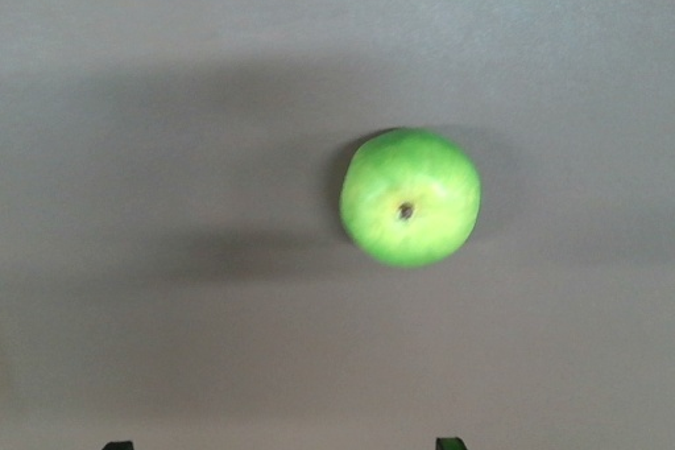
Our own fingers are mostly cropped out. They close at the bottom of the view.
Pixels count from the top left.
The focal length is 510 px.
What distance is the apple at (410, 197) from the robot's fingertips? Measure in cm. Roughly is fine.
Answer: 15 cm.
